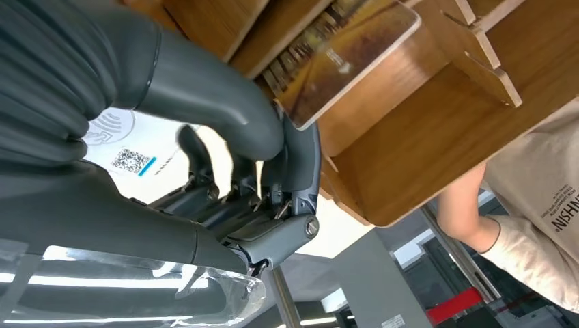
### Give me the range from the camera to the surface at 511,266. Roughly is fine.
The camera is 58 cm from the surface at 511,266.

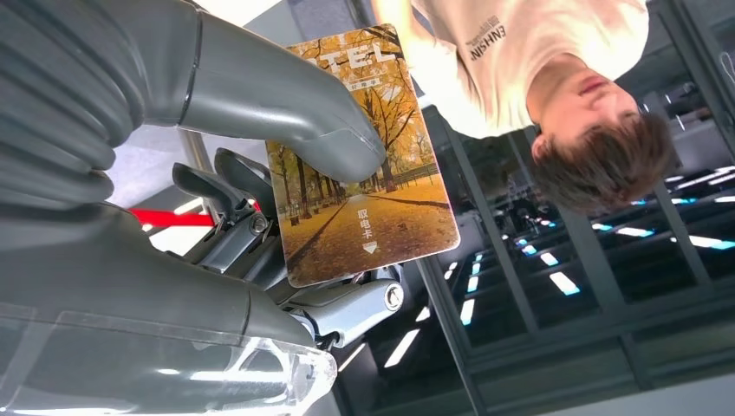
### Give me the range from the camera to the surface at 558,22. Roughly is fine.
The camera is 71 cm from the surface at 558,22.

